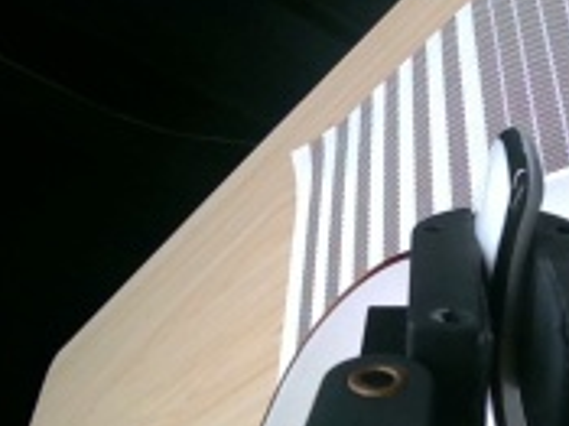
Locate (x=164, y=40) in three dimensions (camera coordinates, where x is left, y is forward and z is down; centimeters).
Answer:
(24.5, 156.8, -36.4)

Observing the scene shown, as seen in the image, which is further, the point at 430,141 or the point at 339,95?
the point at 339,95

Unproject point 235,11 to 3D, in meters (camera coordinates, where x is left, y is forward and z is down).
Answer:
(0.098, 1.564, -0.433)

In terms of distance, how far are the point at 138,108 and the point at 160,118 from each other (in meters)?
0.05

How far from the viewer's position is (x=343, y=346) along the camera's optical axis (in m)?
0.19

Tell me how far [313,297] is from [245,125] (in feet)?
4.35

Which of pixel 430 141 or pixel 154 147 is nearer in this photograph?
pixel 430 141

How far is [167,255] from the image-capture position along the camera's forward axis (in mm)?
609

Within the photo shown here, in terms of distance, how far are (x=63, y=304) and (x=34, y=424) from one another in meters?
0.77

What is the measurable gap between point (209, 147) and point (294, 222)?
1.27 metres

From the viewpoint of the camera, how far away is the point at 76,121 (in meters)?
1.59

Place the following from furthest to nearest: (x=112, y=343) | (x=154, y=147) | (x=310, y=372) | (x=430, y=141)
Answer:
(x=154, y=147) > (x=112, y=343) > (x=430, y=141) > (x=310, y=372)

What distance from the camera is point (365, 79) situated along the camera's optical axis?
410 millimetres

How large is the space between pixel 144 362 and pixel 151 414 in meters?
0.06

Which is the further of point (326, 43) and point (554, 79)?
point (326, 43)

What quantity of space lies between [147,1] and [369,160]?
1.28 meters

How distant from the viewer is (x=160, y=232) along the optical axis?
1704 millimetres

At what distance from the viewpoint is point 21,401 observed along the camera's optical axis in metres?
1.41

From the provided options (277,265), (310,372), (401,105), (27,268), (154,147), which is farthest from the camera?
(154,147)

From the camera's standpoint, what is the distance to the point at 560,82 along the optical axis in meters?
0.26

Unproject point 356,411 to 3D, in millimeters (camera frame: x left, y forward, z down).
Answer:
(-6, 63, 18)

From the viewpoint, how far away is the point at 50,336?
1.49m

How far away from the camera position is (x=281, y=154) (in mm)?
479
